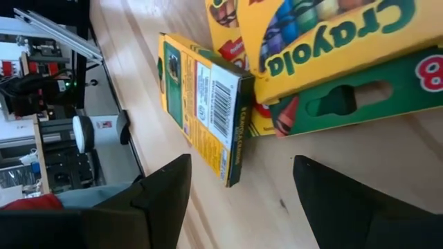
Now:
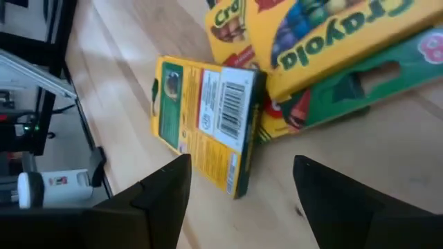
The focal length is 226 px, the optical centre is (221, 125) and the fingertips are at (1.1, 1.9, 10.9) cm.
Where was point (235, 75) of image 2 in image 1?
[223, 75]
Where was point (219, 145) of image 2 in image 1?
[213, 138]
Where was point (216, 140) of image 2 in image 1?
[210, 133]
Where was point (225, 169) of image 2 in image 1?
[218, 159]
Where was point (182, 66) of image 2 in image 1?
[179, 52]
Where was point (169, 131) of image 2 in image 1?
[175, 110]
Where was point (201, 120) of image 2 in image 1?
[198, 110]
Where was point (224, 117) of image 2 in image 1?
[215, 114]
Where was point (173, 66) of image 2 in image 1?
[173, 49]
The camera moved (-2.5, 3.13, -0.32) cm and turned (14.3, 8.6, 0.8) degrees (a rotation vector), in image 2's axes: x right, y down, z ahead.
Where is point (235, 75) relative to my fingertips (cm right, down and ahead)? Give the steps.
Match in image 1: (223, 75)
Lens distortion: small
Without the rotation = (223, 75) rotated by (-14.3, -8.6, -0.8) degrees = (189, 132)
Disparity in y = 132 - 75 = 57 px
Pixels from centre = 132 - 125 = 7 px
Depth = (focal length · move down - pixels from centre · move ahead) / disparity = (226 · 3.13 - 7 · (-0.32)) / 57 = (707.38 - (-2.24)) / 57 = 709.62 / 57 = 12.4 cm
Right of the camera = (x - centre x) · depth / focal length = (235 - 221) · 12.4 / 226 = 0.8 cm
Down from the camera = (y - centre y) · depth / focal length = (75 - 125) · 12.4 / 226 = -2.7 cm
From the fingertips = (right, down, depth) - fingertips = (0.8, -2.7, 12.4) - (1.1, 1.9, 10.9) = (-0.3, -4.6, 1.5) cm
Would the fingertips close on that exact spot? no
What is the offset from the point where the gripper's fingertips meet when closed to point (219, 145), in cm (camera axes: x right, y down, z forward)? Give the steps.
Match in image 1: (213, 138)
Lens distortion: small
Without the rotation = (213, 138) rotated by (-14.3, -8.6, -0.8) degrees = (178, 198)
Disparity in y = 198 - 145 = 53 px
Pixels from centre = 198 - 125 = 73 px
Depth = (focal length · move down - pixels from centre · move ahead) / disparity = (226 · 3.13 - 73 · (-0.32)) / 53 = (707.38 - (-23.36)) / 53 = 730.74 / 53 = 13.8 cm
Right of the camera = (x - centre x) · depth / focal length = (219 - 221) · 13.8 / 226 = -0.1 cm
Down from the camera = (y - centre y) · depth / focal length = (145 - 125) · 13.8 / 226 = 1.2 cm
From the fingertips = (right, down, depth) - fingertips = (-0.1, 1.2, 13.8) - (1.1, 1.9, 10.9) = (-1.2, -0.7, 2.9) cm
Would the fingertips close on that exact spot? no
